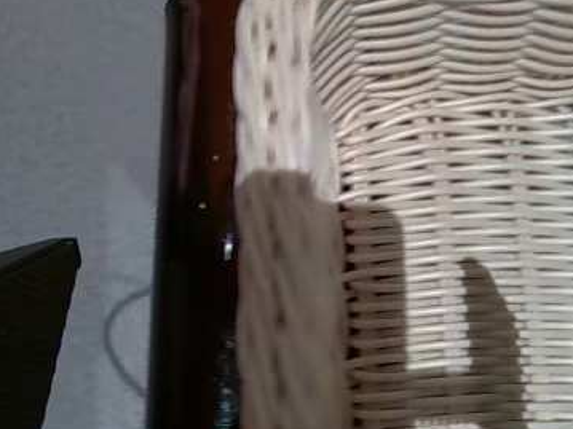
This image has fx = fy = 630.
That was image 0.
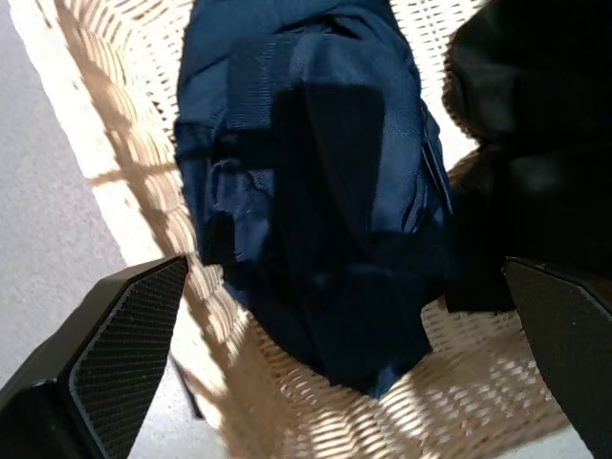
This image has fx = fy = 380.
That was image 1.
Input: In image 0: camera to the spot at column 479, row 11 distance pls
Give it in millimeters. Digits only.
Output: 170
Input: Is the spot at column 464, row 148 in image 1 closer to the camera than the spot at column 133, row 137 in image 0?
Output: yes
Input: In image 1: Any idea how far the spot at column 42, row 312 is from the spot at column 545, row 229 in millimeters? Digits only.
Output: 665
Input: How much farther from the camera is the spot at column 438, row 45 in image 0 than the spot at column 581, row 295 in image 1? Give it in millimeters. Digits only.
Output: 106
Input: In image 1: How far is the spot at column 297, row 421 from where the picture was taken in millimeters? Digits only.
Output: 229
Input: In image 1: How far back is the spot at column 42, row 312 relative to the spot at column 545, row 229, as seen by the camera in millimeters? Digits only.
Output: 379
